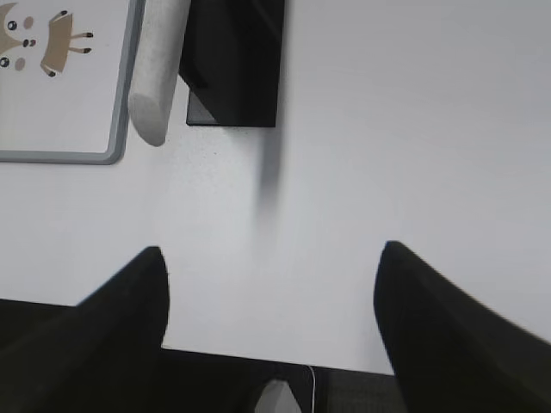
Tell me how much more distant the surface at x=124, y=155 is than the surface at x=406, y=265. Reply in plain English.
Looks like 0.266 m.
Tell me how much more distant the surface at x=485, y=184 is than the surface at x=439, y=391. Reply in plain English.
Looks like 0.238 m.
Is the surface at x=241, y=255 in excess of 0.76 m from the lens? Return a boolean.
False
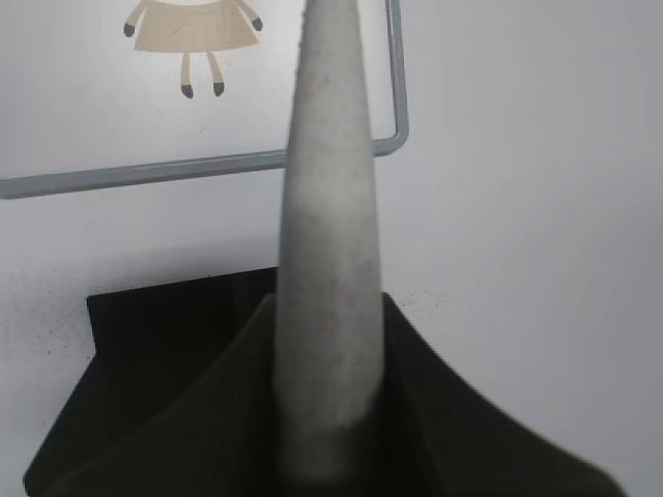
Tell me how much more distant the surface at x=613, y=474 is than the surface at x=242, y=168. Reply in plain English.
Looks like 0.077 m.
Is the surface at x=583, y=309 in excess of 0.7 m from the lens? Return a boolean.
False
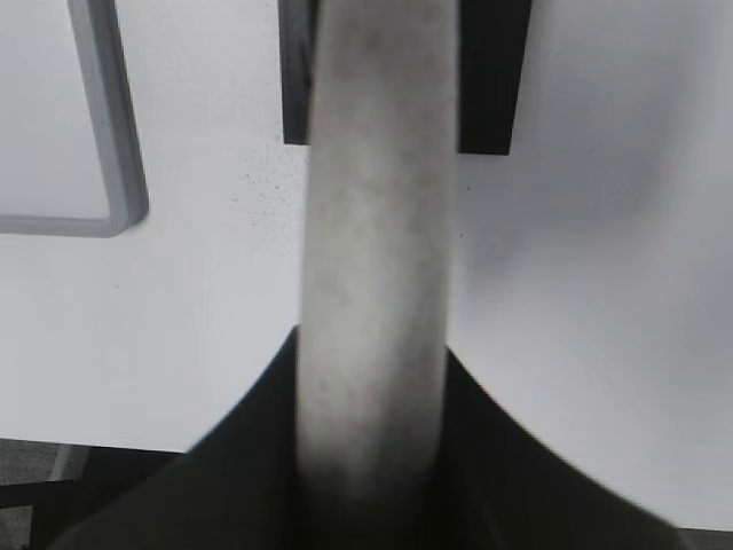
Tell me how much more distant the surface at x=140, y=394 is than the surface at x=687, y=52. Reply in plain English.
Looks like 0.087 m.
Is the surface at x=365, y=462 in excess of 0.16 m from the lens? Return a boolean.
False
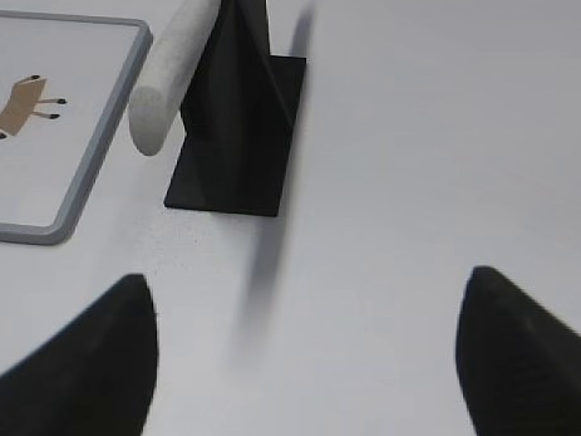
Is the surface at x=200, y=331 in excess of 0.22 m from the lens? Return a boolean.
True
